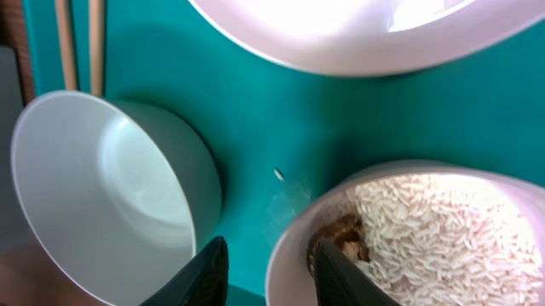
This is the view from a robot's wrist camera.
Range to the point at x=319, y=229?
12.8 cm.
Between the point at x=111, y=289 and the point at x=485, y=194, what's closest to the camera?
The point at x=485, y=194.
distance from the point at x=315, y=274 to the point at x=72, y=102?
14.3 cm.
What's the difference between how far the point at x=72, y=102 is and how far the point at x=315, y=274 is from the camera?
4.8 cm.
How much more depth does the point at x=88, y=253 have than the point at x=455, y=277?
5.0 cm.
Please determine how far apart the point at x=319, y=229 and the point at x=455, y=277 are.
6.2 cm.
